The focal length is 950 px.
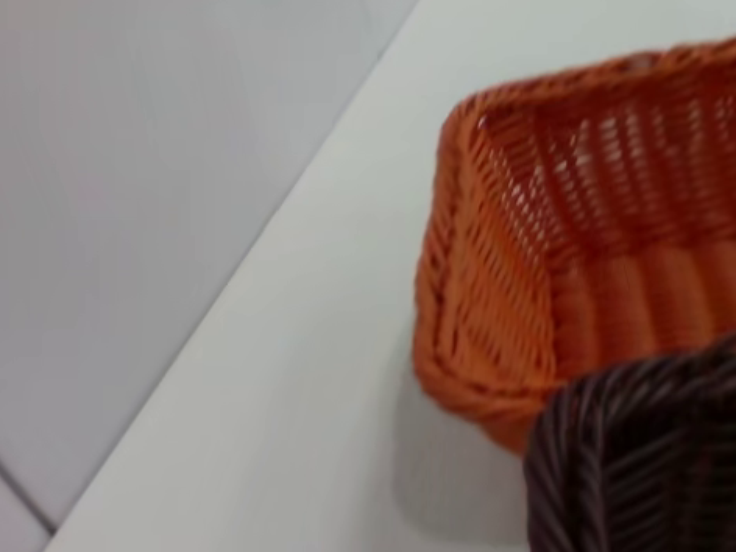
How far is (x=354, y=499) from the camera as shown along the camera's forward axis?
44.6 cm

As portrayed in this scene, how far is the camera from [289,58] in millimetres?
627

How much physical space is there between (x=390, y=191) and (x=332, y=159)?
2.57 inches

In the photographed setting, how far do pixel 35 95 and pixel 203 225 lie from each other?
0.147 metres

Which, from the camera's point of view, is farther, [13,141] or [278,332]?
[278,332]

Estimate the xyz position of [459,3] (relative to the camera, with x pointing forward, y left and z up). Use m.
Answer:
(0.783, -0.074, 0.221)

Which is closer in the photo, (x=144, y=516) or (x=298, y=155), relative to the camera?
(x=144, y=516)

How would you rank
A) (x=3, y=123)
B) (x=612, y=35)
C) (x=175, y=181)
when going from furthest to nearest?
(x=612, y=35)
(x=175, y=181)
(x=3, y=123)

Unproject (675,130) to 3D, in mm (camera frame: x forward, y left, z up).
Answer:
(510, -163, 77)

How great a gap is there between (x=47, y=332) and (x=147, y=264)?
0.077 m

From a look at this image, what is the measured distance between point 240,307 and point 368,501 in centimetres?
17.9

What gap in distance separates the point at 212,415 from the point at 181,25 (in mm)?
214

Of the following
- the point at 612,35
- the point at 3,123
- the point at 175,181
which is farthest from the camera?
the point at 612,35

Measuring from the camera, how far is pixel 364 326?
0.535m

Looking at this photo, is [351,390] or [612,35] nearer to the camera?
[351,390]

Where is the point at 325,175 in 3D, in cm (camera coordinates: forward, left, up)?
(65.7, 3.0, 6.9)

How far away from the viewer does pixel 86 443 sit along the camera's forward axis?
1.648 ft

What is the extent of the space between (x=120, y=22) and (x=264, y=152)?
0.149 metres

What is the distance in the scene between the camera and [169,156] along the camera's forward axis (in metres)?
0.531

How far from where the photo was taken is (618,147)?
0.514m

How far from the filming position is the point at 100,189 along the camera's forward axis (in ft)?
1.594

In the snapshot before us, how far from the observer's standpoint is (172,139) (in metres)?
0.532

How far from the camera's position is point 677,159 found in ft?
1.678
